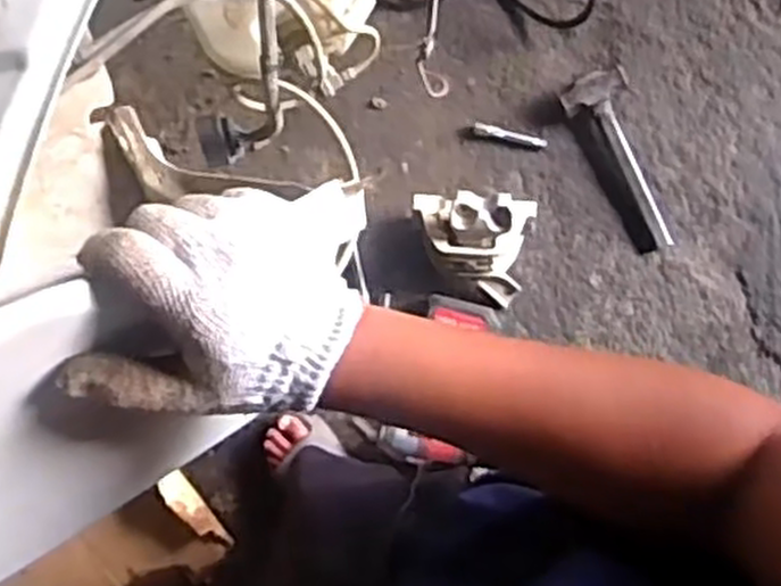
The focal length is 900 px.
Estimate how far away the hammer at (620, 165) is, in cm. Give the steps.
Edge pixels: (591, 70), (646, 252)
True span across the line of sight ≈ 31.2 cm
Apparent span = √((646 - 591)² + (252 - 70)²) = 190 px
Distance = focal length · true span / apparent span = 900 · 31.2 / 190 = 147.8 cm
